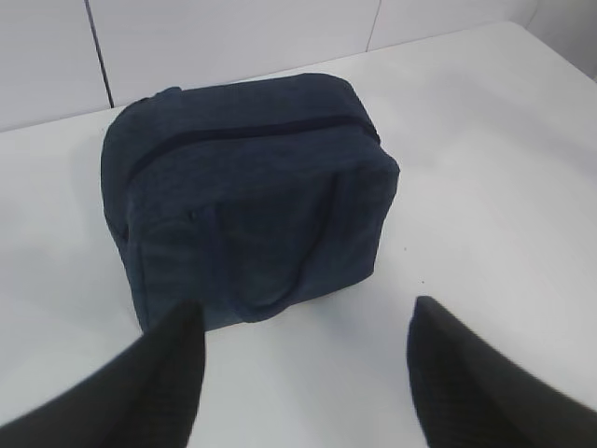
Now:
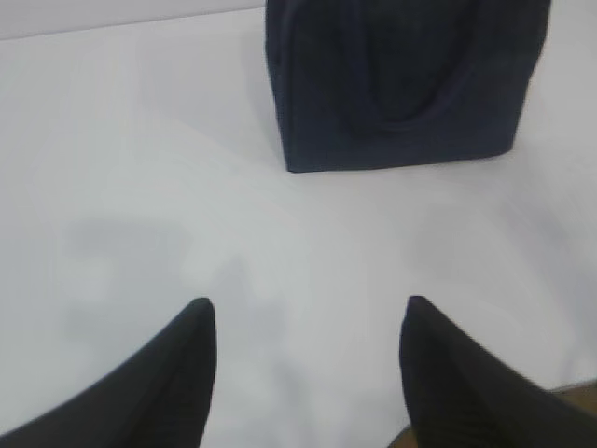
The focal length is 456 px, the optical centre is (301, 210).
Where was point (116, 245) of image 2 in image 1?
out of view
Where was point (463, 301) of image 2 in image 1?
out of view
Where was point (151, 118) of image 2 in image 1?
out of view
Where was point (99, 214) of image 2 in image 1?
out of view
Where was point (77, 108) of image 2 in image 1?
out of view
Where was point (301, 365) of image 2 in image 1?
out of view
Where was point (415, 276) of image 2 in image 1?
out of view
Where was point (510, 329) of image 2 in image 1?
out of view
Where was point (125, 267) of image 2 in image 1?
out of view
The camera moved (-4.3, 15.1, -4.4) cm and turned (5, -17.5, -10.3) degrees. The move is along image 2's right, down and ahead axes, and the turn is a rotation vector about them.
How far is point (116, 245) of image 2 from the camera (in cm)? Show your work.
In image 1: out of view, so can't triangulate
Depth by eye ≈ 32.7 cm
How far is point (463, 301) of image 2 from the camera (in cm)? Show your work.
In image 1: out of view, so can't triangulate
Depth by eye ≈ 30.8 cm
